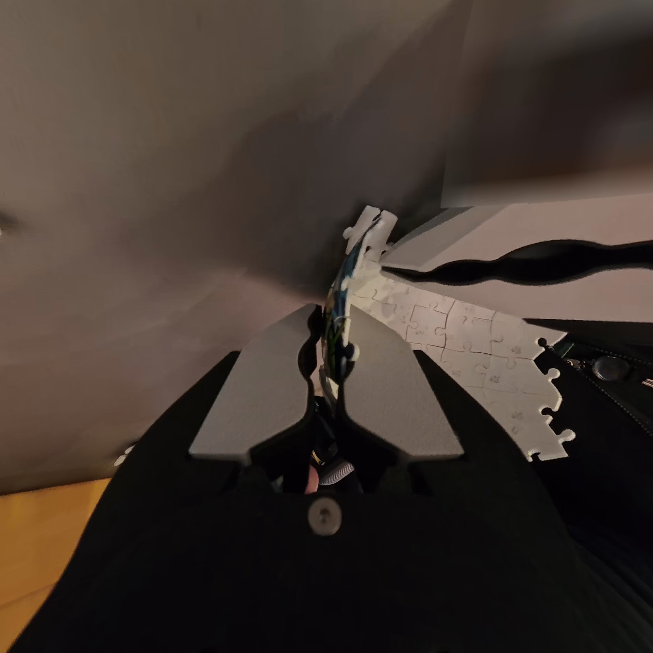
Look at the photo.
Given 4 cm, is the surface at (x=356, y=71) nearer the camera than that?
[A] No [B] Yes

A

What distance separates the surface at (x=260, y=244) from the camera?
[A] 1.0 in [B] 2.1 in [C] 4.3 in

C

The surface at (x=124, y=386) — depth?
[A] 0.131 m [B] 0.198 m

A

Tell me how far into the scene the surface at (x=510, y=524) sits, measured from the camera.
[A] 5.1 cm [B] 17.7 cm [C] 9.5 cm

A

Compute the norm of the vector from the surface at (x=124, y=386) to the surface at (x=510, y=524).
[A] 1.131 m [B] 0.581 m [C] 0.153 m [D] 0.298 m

C

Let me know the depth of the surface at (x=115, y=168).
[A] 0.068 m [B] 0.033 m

A

